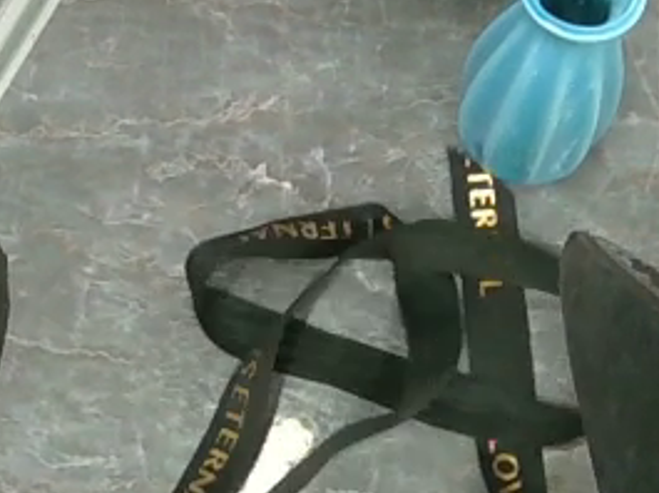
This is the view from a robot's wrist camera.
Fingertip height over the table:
24.7 centimeters
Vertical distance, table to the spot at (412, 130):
0.0 centimeters
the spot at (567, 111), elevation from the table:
7.9 centimeters
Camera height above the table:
39.2 centimeters
